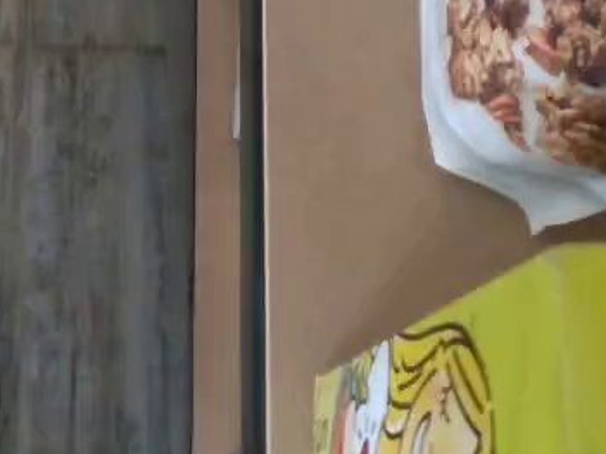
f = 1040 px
### How far is pixel [45, 254] located from pixel [88, 235]? Use cm.
Approximately 4.4 centimetres.

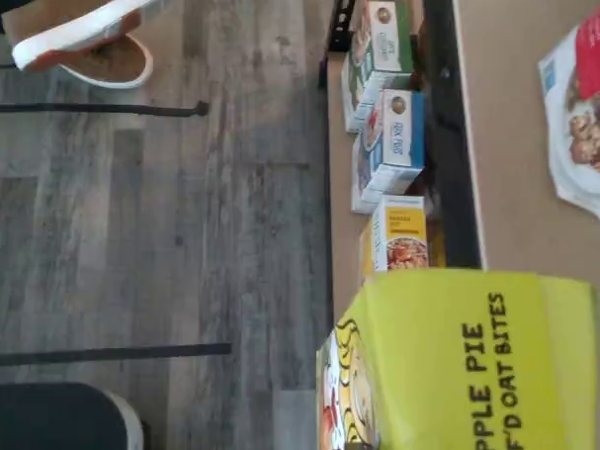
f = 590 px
### How far is the shelf board seen at [518, 190] located from pixel [177, 246]? Use cm.
Approximately 80.8 centimetres.

